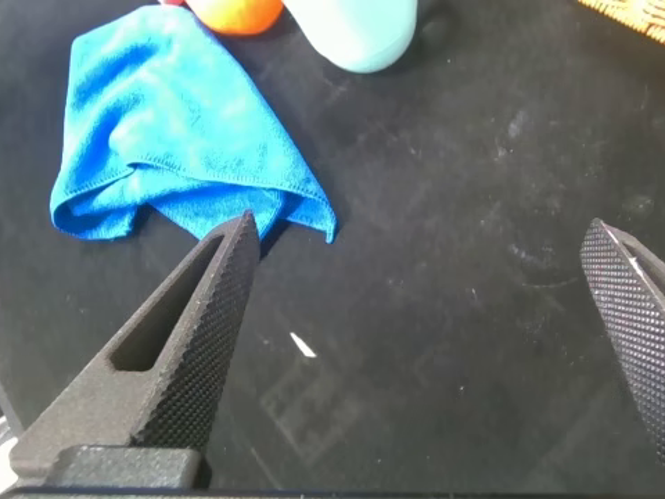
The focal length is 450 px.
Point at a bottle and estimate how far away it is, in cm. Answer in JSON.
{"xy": [356, 29], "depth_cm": 25.3}
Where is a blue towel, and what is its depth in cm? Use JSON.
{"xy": [178, 146], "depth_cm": 28.6}
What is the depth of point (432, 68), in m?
0.286
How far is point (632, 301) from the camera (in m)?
0.102
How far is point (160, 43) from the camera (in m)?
0.317
